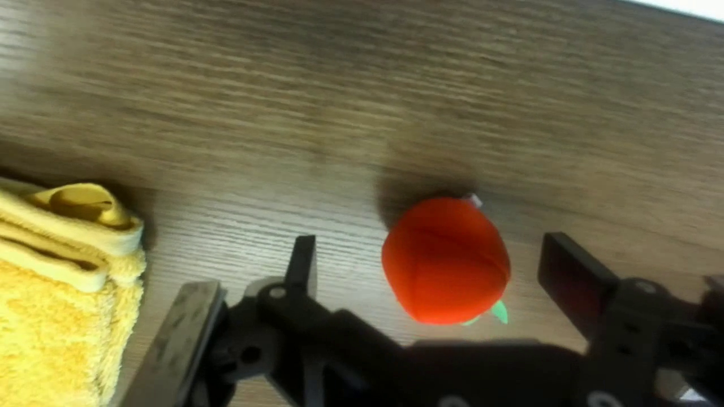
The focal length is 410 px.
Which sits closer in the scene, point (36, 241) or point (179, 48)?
point (179, 48)

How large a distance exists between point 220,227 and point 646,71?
0.577ft

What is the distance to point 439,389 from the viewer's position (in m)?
0.074

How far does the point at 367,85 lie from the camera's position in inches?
5.76

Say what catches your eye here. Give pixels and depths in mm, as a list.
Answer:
- round red soft toy vegetable (443,266): 148 mm
- folded yellow cloth (51,316): 191 mm

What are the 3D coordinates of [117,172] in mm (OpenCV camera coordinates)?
(-99, -13, 168)

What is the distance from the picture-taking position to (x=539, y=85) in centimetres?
14.6

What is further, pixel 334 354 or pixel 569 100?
pixel 569 100

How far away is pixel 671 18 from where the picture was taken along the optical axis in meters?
0.133

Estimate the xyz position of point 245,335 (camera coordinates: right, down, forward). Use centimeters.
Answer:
(-2.8, 3.3, 10.3)

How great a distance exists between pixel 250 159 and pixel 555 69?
0.117 metres

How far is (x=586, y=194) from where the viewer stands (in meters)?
0.175

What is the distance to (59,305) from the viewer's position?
0.187 meters

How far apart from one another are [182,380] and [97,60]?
11.7 cm

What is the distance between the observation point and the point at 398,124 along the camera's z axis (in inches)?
6.11

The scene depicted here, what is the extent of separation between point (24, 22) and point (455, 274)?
166 mm

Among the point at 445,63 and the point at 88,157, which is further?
the point at 88,157

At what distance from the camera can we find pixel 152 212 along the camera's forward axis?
7.11 inches
